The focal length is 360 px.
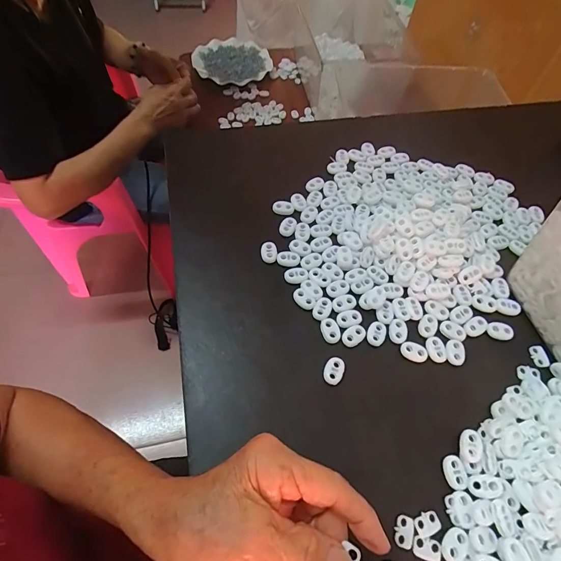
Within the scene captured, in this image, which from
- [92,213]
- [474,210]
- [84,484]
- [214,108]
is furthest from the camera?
[92,213]

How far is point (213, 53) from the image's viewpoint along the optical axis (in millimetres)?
920

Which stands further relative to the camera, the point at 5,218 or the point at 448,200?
the point at 5,218

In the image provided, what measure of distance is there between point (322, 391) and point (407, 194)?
0.24 meters

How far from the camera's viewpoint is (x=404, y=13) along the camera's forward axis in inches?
42.15

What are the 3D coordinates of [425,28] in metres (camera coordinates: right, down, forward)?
(0.391, -0.681, 0.980)

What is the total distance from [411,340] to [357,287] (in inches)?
2.58

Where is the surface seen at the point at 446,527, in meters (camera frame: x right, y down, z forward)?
(0.114, 0.170, 0.250)

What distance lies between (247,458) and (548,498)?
0.21m

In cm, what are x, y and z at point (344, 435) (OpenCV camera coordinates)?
(4.9, 11.8, 27.7)

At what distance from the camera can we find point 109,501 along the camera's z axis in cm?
21.5

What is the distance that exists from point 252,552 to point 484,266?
308mm

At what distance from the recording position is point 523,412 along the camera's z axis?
0.28 metres

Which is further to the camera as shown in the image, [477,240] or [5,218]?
[5,218]

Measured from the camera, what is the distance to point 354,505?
0.20 meters

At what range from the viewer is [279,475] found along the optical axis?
191 millimetres

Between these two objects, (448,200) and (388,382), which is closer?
(388,382)

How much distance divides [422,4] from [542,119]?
618mm

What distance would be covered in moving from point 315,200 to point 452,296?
0.17m

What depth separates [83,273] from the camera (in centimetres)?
112.2

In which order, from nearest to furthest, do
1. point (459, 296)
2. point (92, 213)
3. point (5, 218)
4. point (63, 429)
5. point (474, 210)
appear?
point (63, 429)
point (459, 296)
point (474, 210)
point (92, 213)
point (5, 218)

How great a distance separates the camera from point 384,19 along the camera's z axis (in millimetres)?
1035

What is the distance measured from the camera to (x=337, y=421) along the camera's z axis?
282 millimetres
